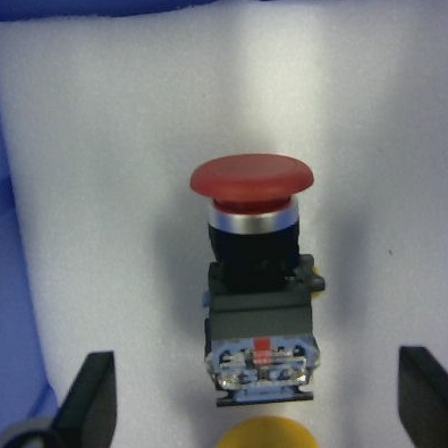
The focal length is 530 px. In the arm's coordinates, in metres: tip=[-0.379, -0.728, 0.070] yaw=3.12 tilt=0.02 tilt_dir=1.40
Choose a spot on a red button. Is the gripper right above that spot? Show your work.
Red button: at (256, 182)
Where the gripper would land: (251, 342)
Error right in the picture ≈ 0.003 m
Error up in the picture ≈ 0.055 m
Picture right, in the arm's axes = (cos(yaw), sin(yaw)) = (cos(3.12), sin(3.12)) = (-1.000, 0.022)
Picture up, in the arm's axes = (-sin(yaw), cos(yaw)) = (-0.022, -1.000)
Move = error right × picture right + error up × picture up = 0.003 × (-1.000, 0.022) + 0.055 × (-0.022, -1.000) = (-0.004, -0.055) m
Target = tip + move = (-0.379, -0.728) + (-0.004, -0.055) = (-0.383, -0.783) m
Distance to move = √((-0.004)² + (-0.055)²) = 0.055 m
Lined up (within 0.02 m)? 0.055 ≥ 0.02, so no
